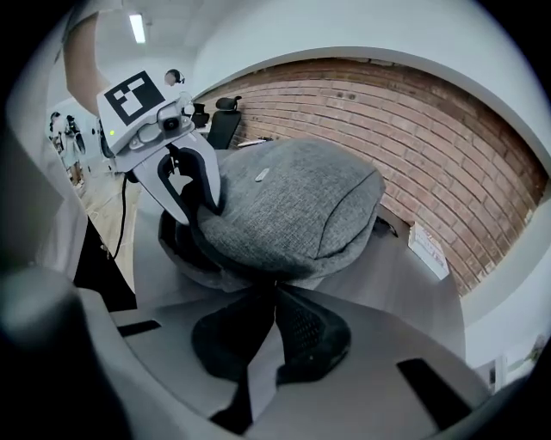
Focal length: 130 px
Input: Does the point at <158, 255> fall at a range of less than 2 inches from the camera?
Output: No
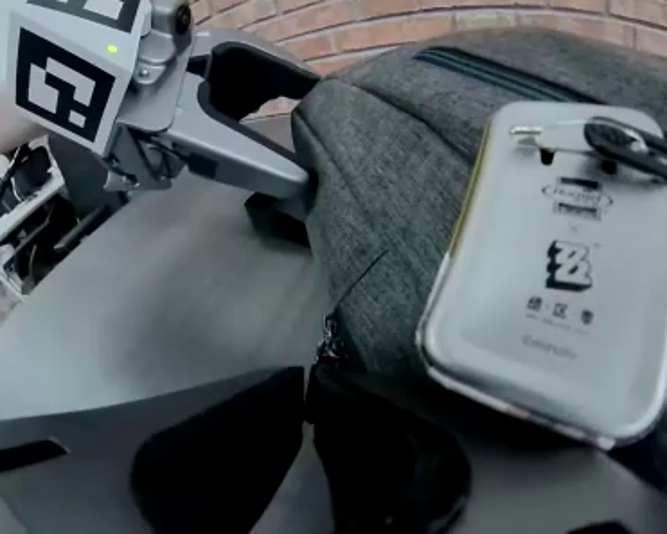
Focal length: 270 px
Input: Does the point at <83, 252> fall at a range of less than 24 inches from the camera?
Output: Yes
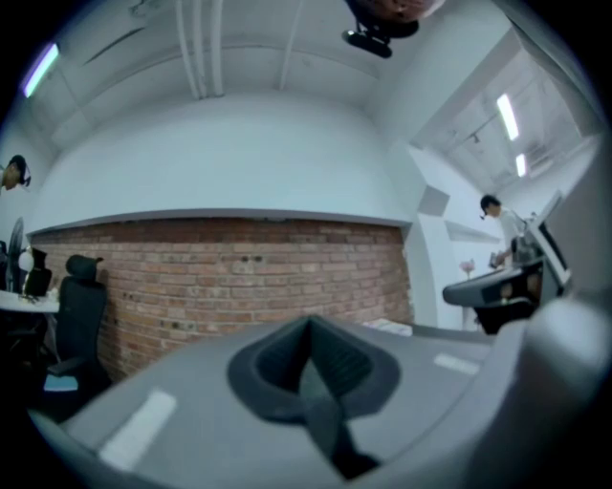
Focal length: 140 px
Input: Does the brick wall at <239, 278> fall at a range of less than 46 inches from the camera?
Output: Yes
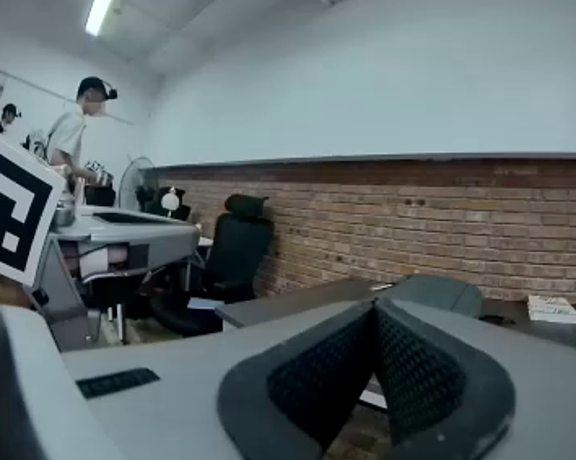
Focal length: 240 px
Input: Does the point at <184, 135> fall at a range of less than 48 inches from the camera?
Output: No
